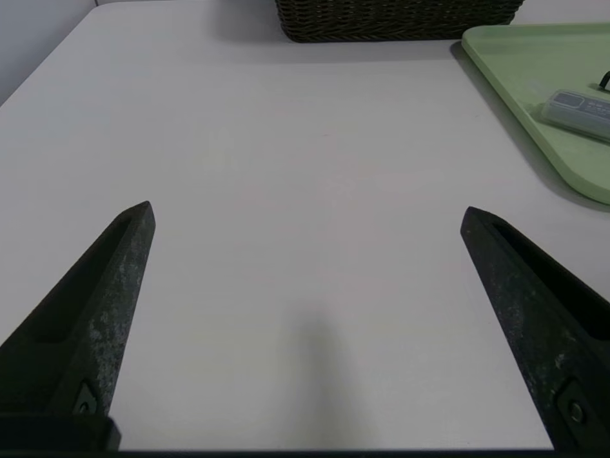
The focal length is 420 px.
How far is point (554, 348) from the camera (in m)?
0.08
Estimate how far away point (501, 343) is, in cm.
18.7
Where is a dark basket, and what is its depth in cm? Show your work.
Pixel: (322, 17)
Endpoints: (280, 17), (512, 17)
Apparent size = 512 − 280 = 232 px
Physical size ≈ 23.4 cm
Distance = focal length × physical size ÷ apparent size = 420 × 23.4 ÷ 232 = 42.4 cm
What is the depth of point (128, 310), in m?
0.10
